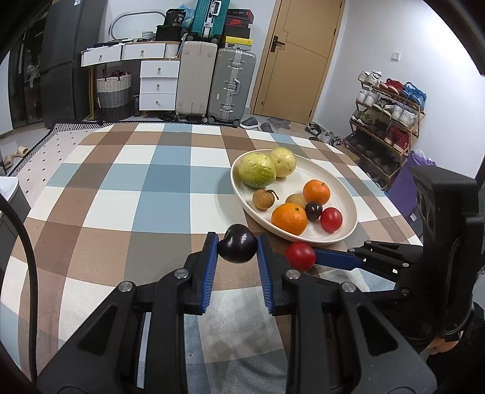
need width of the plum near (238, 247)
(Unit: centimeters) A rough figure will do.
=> 2 cm
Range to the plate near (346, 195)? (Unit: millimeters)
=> 285 mm
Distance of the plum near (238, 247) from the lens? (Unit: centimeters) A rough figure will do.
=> 11 cm
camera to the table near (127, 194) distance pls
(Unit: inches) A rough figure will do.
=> 9 in
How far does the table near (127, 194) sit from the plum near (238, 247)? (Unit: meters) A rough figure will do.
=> 0.19 m
